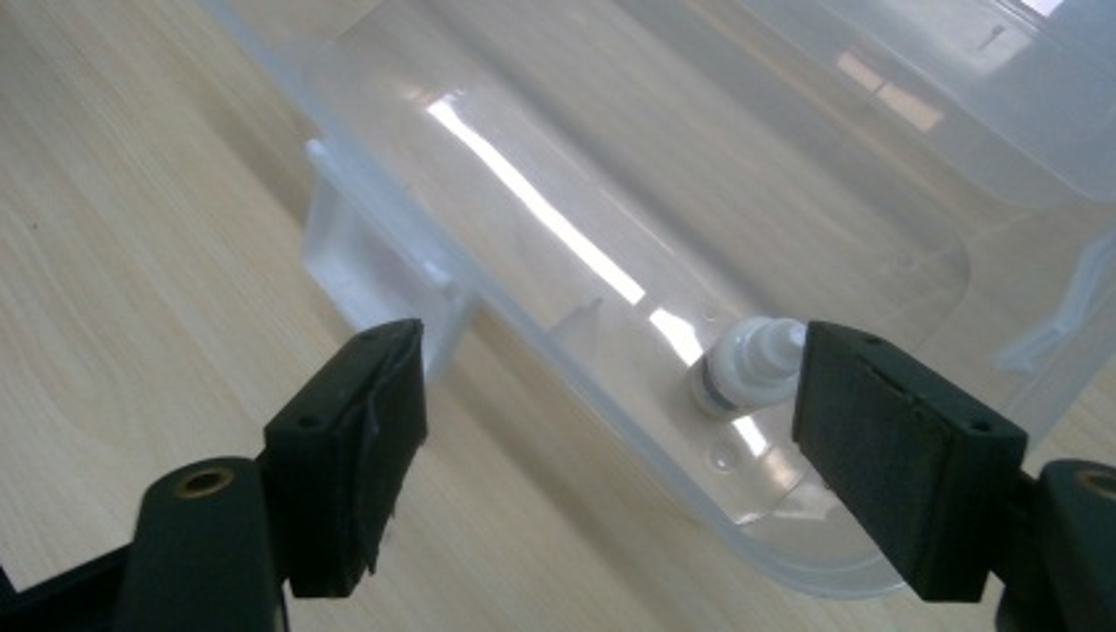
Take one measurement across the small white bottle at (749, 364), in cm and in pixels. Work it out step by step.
True size ≈ 3.0 cm
Endpoints: (736, 325), (763, 405)
Apparent size = √((763 − 736)² + (405 − 325)²) = 84 px
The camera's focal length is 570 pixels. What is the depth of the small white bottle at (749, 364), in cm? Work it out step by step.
Distance = focal length × true size ÷ apparent size = 570 × 3.0 ÷ 84 = 20.4 cm
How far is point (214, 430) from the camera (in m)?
0.246
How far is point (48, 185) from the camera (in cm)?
28.2
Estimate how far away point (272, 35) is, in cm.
29.6
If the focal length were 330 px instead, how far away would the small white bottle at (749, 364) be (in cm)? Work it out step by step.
Distance = focal length × true size ÷ apparent size = 330 × 3.0 ÷ 84 = 11.8 cm
